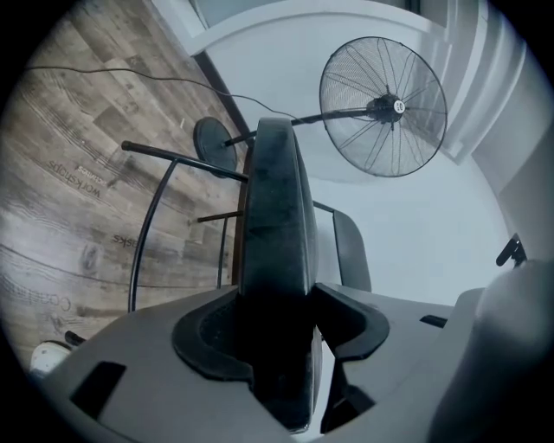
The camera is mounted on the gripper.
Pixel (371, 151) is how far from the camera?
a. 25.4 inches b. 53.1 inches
a
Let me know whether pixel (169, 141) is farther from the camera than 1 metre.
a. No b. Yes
a
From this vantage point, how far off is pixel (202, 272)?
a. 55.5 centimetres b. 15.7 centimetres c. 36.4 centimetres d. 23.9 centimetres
a
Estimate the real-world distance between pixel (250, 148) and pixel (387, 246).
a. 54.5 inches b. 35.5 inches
a
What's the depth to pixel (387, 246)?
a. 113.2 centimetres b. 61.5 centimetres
b
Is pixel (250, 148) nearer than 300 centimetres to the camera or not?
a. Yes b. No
a
